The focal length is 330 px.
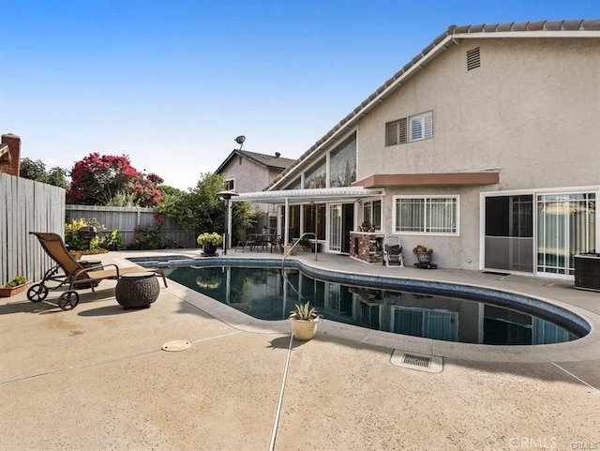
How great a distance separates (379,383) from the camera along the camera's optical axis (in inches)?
145

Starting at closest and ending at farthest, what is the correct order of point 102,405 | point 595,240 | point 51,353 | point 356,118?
point 102,405
point 51,353
point 595,240
point 356,118

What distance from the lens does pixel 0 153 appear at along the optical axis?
13.2m

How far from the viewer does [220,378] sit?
376 centimetres

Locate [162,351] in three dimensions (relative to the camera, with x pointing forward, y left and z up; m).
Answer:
(4.54, 1.86, -1.70)

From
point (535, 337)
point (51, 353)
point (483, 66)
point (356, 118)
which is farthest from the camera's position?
point (356, 118)

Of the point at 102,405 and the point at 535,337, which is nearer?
the point at 102,405

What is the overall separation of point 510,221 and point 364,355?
9.87 m

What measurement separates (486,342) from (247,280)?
8248 mm

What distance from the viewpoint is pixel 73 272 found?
7.09 m

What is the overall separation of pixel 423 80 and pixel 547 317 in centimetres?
1018

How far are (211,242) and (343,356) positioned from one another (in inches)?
519

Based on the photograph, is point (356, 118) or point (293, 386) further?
point (356, 118)

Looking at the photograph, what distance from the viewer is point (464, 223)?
40.8ft

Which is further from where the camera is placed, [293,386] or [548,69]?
[548,69]

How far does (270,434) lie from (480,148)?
40.7ft

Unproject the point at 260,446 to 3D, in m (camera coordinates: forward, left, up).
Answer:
(2.64, 0.31, -1.75)

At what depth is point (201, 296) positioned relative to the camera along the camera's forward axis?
7.79 m

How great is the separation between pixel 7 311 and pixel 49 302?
0.78m

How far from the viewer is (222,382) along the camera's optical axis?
367 centimetres

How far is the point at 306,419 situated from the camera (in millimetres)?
3002

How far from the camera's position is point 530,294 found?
807cm

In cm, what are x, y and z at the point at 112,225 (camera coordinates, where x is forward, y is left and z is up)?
(1852, 1040, 0)
